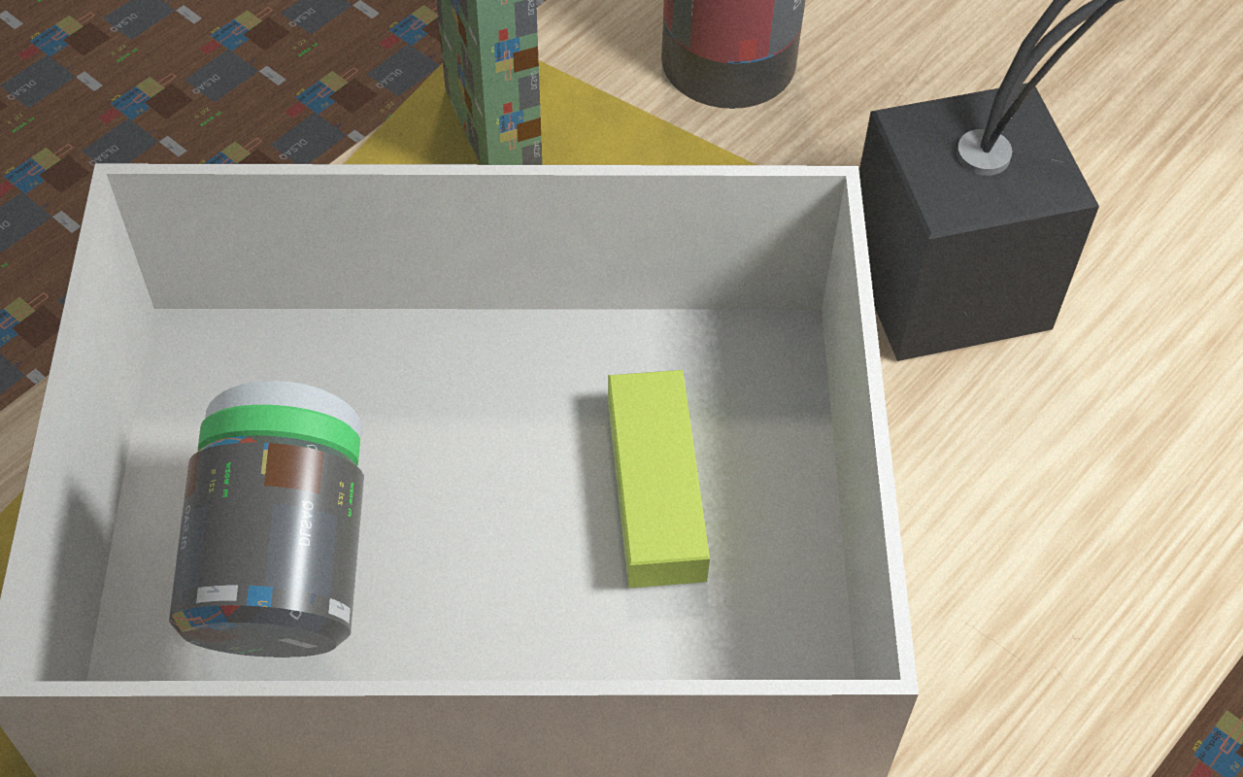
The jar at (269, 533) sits 29 inches from the camera.
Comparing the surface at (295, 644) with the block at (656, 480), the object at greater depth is the block at (656, 480).
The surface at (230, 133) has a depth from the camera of 89 inches.
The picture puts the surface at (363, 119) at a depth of 90 inches.
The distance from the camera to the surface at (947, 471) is 37 inches.
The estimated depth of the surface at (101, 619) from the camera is 34 inches.
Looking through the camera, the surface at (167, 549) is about 35 inches away.
